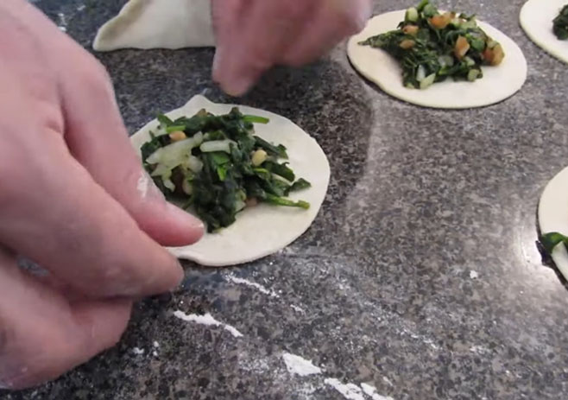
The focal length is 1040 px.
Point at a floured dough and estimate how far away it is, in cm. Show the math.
Location: (262, 217)
Opposite edges: (243, 262), (274, 115)
Span in the image = √((274 − 243)² + (262 − 115)²) = 150 px
Real span ≈ 7.6 cm
Distance = focal length × real span ÷ span in the image = 1040 × 7.6 ÷ 150 = 52.7 cm
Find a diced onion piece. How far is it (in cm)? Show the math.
Location: (175, 152)
Opposite edges: (148, 163), (202, 139)
Span in the image = √((202 − 148)² + (163 − 139)²) = 59 px
Real span ≈ 3.0 cm
Distance = focal length × real span ÷ span in the image = 1040 × 3.0 ÷ 59 = 52.9 cm
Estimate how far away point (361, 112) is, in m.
0.60
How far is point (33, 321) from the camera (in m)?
0.40
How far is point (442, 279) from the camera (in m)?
0.51
